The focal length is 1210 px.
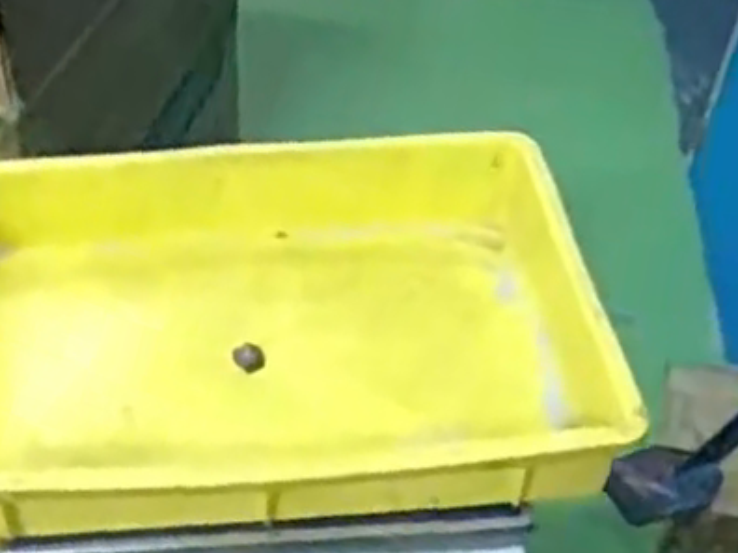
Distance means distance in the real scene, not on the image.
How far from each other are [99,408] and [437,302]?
199 mm

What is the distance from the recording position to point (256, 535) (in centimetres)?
58.4

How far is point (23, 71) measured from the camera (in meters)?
0.974

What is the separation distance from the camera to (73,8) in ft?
3.345

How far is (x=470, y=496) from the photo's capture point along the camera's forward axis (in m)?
0.584

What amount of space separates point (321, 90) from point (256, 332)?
164.8 centimetres

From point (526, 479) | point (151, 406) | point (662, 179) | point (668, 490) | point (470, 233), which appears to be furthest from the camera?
point (662, 179)

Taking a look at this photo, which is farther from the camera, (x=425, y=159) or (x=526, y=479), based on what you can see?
(x=425, y=159)

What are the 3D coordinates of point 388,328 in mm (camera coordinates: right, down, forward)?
(11, 30, 689)

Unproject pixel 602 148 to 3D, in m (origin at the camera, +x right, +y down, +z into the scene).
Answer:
(0.406, -0.223, 2.186)

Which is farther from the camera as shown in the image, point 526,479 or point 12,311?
point 12,311

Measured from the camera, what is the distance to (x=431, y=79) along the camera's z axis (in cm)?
225.1

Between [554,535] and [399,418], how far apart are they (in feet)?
1.799

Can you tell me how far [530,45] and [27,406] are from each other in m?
1.692

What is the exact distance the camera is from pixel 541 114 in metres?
2.211

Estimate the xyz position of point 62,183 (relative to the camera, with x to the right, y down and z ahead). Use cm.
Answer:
(-18.2, -5.6, 70.9)

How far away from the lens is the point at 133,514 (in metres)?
0.572

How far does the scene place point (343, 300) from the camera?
27.80 inches

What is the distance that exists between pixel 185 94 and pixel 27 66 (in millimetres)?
345

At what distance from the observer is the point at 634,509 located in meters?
1.102

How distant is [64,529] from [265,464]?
4.11 inches

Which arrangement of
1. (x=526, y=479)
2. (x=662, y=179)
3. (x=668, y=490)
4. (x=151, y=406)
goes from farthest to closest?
(x=662, y=179), (x=668, y=490), (x=151, y=406), (x=526, y=479)

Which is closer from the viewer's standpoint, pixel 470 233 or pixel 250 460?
pixel 250 460
